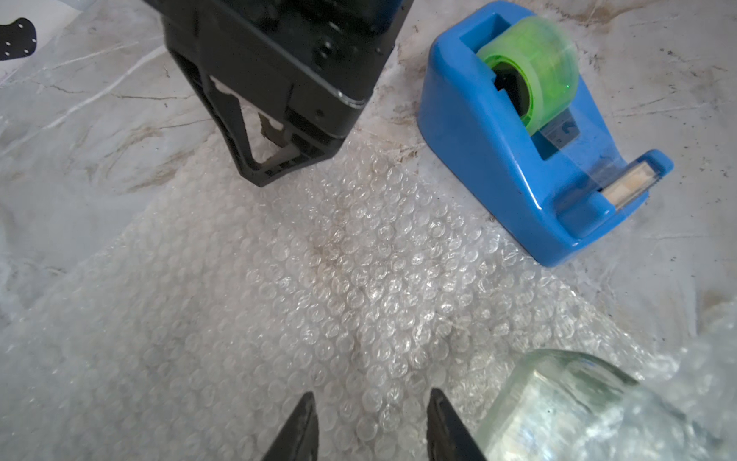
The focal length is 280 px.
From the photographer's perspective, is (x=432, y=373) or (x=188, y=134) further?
(x=188, y=134)

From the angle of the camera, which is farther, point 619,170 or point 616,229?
point 616,229

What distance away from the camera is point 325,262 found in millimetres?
161

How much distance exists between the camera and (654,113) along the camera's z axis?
0.554 feet

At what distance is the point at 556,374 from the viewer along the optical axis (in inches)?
5.11

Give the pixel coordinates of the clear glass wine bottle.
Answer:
(584, 412)

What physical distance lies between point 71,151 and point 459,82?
0.27 m

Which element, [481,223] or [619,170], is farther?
[481,223]

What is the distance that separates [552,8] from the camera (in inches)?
8.03

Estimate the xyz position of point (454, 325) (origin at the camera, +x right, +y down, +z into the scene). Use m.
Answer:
(0.043, 0.046, 0.142)

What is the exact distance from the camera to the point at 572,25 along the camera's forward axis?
0.647 feet

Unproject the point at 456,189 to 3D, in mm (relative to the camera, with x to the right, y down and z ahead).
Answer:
(51, -22, 166)

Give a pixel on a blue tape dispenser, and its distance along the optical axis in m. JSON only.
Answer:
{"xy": [518, 133], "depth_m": 0.127}

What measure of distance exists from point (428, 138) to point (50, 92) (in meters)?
0.31

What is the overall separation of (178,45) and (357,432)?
0.509 feet

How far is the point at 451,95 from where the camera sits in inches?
5.31

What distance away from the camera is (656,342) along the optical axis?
12.9 cm

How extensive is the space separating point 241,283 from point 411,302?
0.318 ft

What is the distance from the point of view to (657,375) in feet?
0.41
